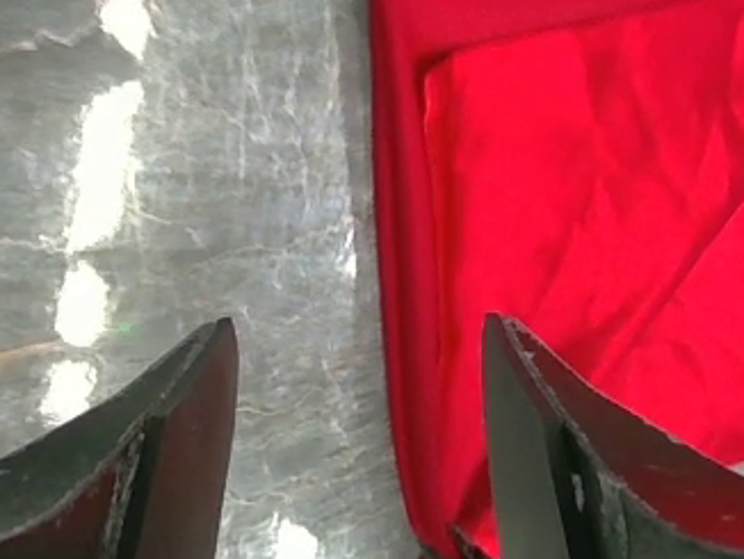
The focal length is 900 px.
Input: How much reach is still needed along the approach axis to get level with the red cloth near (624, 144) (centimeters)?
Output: Counting only the direction the gripper points, the red cloth near (624, 144) is ahead of the jaw tips by 12.7 centimeters.
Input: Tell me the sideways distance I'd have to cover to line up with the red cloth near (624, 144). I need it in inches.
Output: The lateral move that lines the hand up with the red cloth near (624, 144) is 3.4 inches right.
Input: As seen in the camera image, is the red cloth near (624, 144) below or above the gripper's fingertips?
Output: In the camera image, the red cloth near (624, 144) is above the gripper's fingertips.
